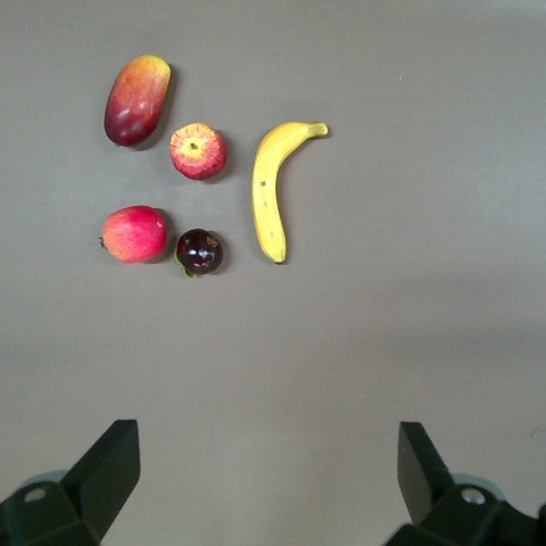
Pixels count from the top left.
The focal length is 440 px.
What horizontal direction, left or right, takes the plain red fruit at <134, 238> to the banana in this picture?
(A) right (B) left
(A) right
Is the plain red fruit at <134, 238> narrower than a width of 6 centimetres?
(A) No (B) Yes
(A) No
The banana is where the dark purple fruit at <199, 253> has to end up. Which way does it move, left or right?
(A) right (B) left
(A) right
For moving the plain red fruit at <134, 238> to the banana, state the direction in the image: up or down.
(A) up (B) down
(A) up
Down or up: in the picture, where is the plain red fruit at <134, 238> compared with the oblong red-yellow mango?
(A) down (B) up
(A) down
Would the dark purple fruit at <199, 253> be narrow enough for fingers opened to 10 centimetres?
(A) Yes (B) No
(A) Yes
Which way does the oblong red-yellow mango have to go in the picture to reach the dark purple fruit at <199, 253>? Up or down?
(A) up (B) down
(B) down
